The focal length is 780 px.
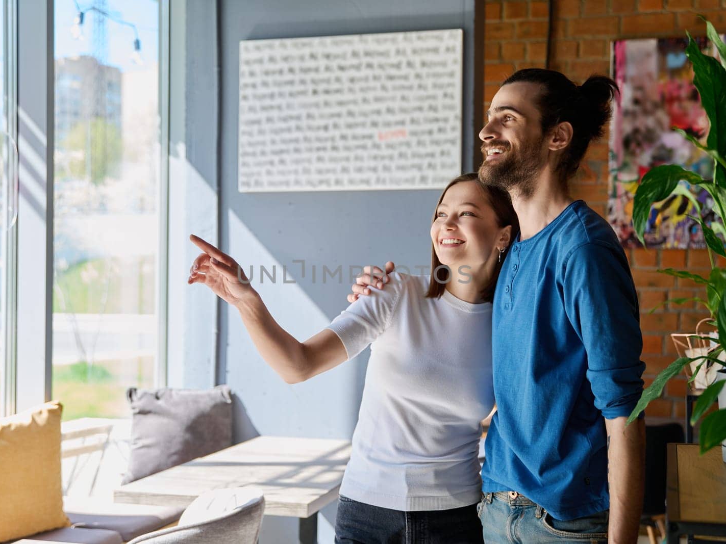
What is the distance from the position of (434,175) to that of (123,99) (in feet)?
5.18

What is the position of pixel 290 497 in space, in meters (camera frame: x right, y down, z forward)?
(-0.21, 0.67, 2.30)

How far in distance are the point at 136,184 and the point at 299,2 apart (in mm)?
1178

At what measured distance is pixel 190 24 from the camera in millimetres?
3405

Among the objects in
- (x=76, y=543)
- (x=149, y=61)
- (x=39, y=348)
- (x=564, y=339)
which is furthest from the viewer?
(x=149, y=61)

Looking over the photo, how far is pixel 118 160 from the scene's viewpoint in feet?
11.9

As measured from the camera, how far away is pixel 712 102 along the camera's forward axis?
120 cm

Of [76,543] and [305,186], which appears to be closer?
[76,543]

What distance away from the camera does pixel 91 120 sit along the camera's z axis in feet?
11.4

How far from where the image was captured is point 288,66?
325 cm

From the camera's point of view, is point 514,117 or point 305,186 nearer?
point 514,117

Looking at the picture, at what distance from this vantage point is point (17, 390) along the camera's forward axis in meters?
3.03

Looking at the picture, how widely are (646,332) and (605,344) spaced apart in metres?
3.16

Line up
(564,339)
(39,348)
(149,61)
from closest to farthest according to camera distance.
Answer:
(564,339)
(39,348)
(149,61)

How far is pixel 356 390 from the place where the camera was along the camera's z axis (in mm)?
3221

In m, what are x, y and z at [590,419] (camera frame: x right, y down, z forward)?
(0.43, 0.28, 1.46)

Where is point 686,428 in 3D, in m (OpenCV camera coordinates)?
(0.90, 0.44, 2.18)

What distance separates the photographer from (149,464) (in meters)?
3.30

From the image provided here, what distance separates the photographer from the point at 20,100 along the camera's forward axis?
3.00 metres

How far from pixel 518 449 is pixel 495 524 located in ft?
0.55

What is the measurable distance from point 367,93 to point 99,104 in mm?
1263

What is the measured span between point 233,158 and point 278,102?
312 millimetres

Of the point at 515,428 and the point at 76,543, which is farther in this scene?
the point at 76,543
